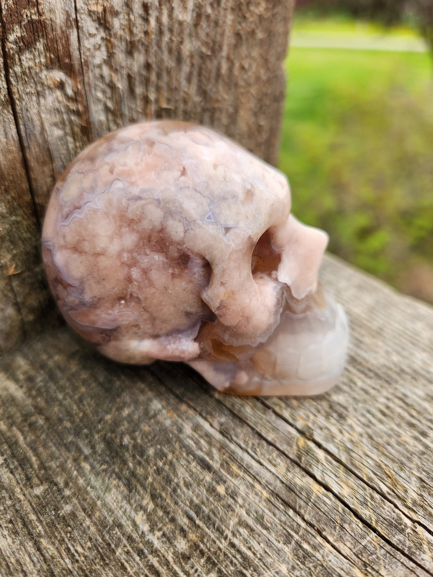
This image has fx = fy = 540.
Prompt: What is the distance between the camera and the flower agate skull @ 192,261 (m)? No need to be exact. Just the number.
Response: 0.12

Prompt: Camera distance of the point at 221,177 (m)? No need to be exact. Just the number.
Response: 0.11

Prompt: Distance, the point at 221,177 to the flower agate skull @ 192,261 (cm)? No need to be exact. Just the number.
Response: 2

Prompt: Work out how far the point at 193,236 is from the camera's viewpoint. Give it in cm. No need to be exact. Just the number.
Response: 11

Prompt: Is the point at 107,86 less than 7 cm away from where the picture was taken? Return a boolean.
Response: false

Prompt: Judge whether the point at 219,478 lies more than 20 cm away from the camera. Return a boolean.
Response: false

